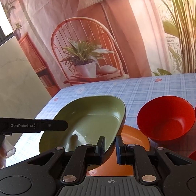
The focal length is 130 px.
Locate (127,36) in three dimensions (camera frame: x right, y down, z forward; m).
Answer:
(0.115, -0.251, 0.500)

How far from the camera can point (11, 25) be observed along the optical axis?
2.528 ft

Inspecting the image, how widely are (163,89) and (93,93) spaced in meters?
0.266

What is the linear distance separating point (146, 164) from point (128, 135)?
21.2 cm

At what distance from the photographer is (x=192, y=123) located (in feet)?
0.625

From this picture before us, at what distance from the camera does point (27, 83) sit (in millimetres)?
1112

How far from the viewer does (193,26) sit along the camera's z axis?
331mm

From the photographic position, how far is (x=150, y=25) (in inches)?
16.63

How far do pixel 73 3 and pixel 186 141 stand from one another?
2.125ft

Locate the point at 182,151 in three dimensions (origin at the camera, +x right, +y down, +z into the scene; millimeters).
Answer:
(161, 101, 207)

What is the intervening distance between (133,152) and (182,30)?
482mm

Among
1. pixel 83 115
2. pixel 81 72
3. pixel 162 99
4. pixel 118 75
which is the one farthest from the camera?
pixel 81 72

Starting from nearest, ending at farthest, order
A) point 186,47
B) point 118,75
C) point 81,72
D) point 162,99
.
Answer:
point 162,99 → point 186,47 → point 118,75 → point 81,72

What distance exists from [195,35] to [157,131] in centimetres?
37.4

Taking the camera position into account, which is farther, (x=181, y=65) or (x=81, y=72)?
(x=81, y=72)

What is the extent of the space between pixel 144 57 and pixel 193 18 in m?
0.271

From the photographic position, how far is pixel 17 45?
3.194 feet

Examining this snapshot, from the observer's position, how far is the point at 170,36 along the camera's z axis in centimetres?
41.2

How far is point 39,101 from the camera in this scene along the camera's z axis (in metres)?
1.215

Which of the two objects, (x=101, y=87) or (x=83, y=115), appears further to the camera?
(x=101, y=87)

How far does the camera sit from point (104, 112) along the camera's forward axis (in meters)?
0.208

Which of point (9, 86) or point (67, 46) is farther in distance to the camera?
point (9, 86)

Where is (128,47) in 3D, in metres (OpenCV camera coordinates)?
(0.124, -0.214, 0.534)
